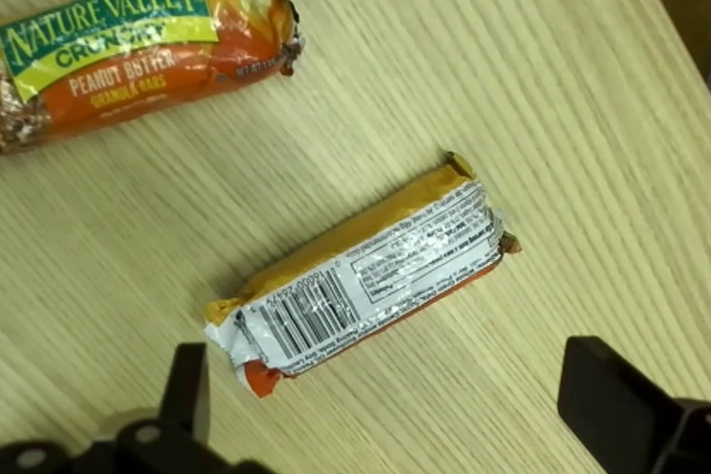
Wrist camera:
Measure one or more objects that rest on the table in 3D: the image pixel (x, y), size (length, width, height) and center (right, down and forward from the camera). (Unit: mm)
- orange snack bag: [438, 234]; [117, 44, 28]; [-1, 15, 260] mm

